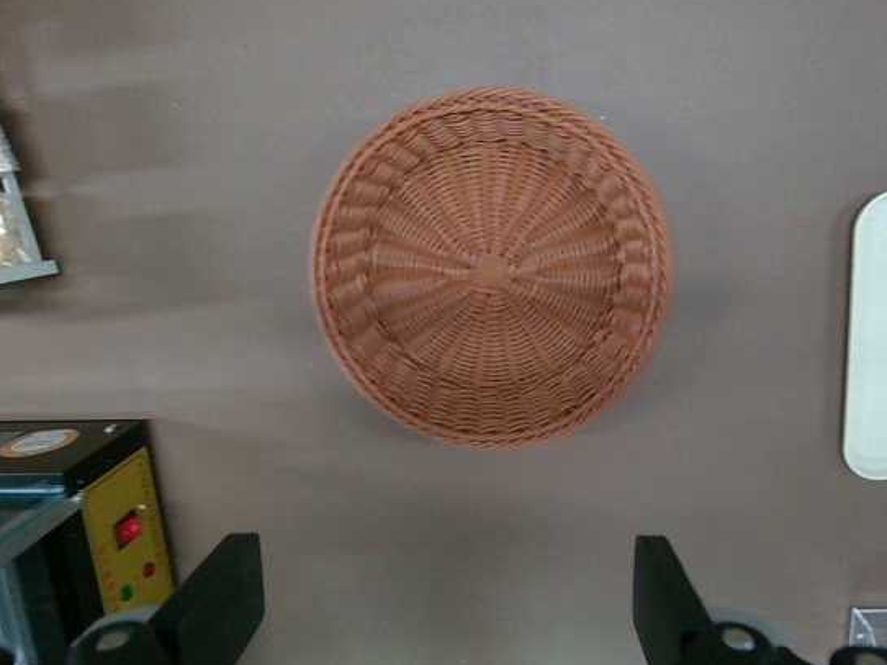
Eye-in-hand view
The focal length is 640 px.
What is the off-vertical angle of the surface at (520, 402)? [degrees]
46°.

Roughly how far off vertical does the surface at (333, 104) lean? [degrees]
90°.

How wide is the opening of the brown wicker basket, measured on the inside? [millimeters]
274 millimeters.

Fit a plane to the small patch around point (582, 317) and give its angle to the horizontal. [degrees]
1°.

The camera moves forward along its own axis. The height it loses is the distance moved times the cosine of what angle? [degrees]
16°.

